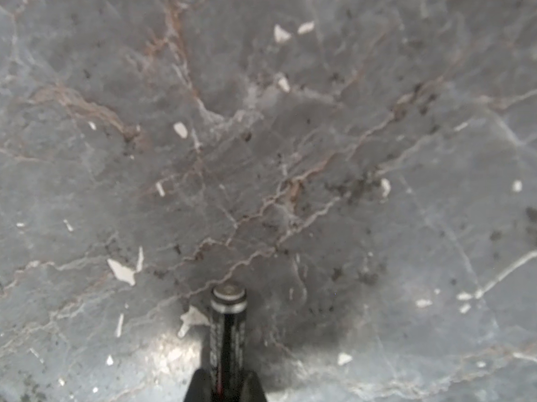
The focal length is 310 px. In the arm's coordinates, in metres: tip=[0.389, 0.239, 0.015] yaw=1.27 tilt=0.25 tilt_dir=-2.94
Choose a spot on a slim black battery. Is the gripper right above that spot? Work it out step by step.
Slim black battery: at (229, 328)
Spot straight below the gripper: (226, 375)
Gap right in the picture ≈ 0.000 m
Gap up in the picture ≈ 0.019 m
Picture right, in the arm's axes = (cos(yaw), sin(yaw)) = (cos(1.27), sin(1.27)) = (0.296, 0.955)
Picture up, in the arm's axes = (-sin(yaw), cos(yaw)) = (-0.955, 0.296)
Move = gap right * picture right + gap up * picture up = 0.000 * (0.296, 0.955) + 0.019 * (-0.955, 0.296) = (-0.018, 0.006) m
Target = tip + move = (0.389, 0.239) + (-0.018, 0.006) = (0.371, 0.245) m
Distance to move = sqrt((-0.018)^2 + 0.006^2) = 0.019 m
Lined up (within 0.02 m)? 0.019 < 0.02, so yes
